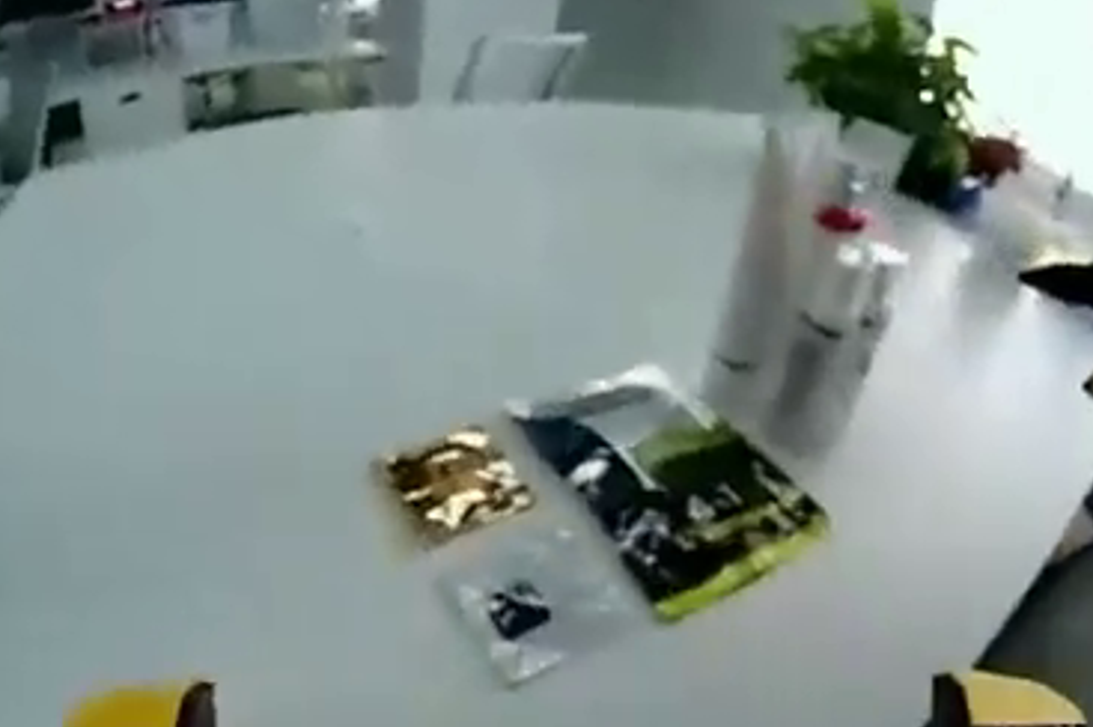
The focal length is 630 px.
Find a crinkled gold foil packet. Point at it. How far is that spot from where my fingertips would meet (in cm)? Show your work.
Where the fingertips would meet: at (540, 660), depth ≈ 12.4 cm
Crinkled gold foil packet: at (454, 487), depth ≈ 31.1 cm
Forward = object depth - fingertip depth = 31.1 - 12.4 = 18.7 cm
Right of the fingertips ≈ -4.7 cm
Down from the fingertips ≈ -1.6 cm
Distance = √(forward² + right² + down²) = √(18.7² + (-4.7)² + (-1.6)²) = 19.3 cm
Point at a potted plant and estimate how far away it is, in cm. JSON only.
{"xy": [880, 70], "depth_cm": 86.4}
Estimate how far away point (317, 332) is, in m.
0.412
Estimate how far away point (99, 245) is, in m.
0.510
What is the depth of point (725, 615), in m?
0.265
